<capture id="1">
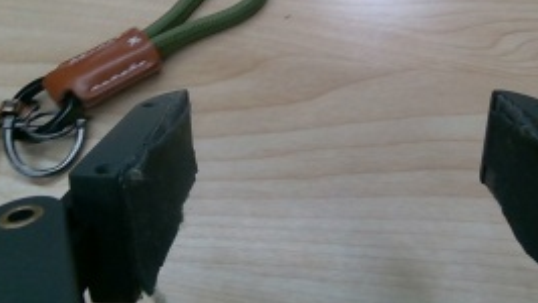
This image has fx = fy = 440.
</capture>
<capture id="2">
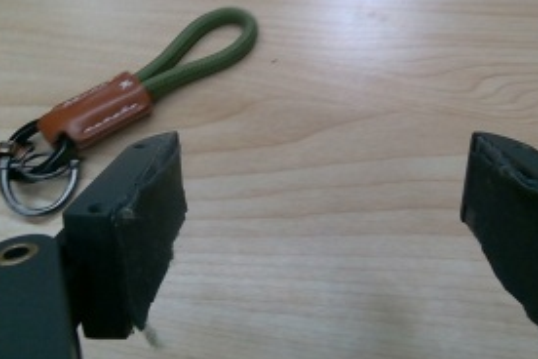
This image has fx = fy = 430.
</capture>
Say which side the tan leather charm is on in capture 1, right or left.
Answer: left
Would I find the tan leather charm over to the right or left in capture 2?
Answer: left
